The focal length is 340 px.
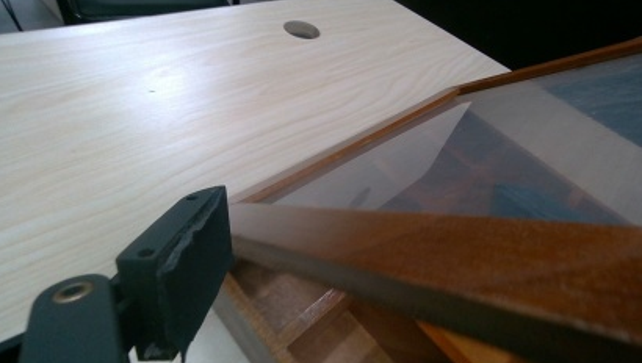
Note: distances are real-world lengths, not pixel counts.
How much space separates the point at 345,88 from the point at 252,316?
292 millimetres

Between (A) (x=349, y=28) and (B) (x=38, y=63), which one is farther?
(A) (x=349, y=28)

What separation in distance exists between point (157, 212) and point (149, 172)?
37mm

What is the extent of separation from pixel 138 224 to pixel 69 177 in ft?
0.208

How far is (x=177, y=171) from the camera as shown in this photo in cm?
25.7

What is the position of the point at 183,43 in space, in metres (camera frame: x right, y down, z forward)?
(-0.150, -0.153, 0.373)

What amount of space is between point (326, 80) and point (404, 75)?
11.3 cm

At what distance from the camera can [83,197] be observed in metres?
0.226

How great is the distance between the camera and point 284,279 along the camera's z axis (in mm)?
215

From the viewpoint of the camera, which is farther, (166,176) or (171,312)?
(166,176)

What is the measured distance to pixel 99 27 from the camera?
0.358 meters

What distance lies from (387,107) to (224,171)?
0.198m

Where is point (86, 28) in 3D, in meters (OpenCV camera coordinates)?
(-0.242, -0.158, 0.350)

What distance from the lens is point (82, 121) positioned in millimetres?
269

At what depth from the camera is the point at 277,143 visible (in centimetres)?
30.0

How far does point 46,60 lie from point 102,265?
0.226 meters

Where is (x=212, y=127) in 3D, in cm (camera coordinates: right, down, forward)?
(-9.5, -4.7, 29.6)

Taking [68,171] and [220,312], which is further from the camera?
[68,171]

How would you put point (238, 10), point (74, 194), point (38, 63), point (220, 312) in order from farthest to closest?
point (238, 10), point (38, 63), point (74, 194), point (220, 312)

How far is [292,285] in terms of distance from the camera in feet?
0.700

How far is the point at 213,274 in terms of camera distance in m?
0.081

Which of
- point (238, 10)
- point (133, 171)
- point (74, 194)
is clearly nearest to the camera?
point (74, 194)

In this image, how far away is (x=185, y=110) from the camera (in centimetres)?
30.3
